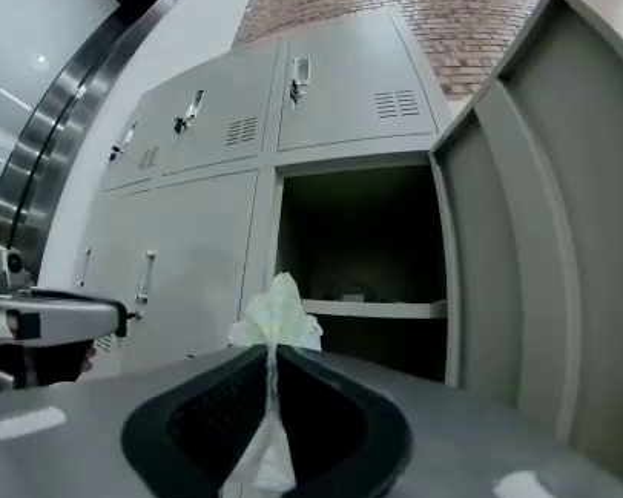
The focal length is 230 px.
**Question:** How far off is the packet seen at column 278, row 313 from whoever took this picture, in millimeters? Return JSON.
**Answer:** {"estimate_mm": 119}

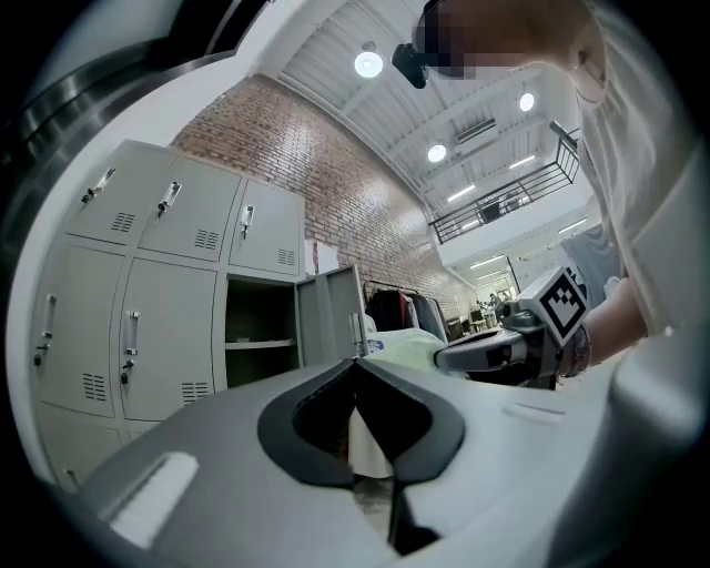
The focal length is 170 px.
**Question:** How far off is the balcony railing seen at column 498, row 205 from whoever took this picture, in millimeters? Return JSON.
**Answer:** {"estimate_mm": 3528}

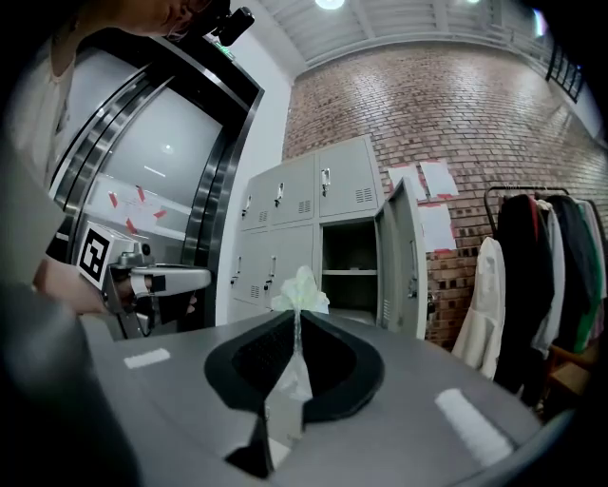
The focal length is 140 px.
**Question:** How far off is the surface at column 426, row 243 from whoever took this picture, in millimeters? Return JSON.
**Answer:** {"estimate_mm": 728}

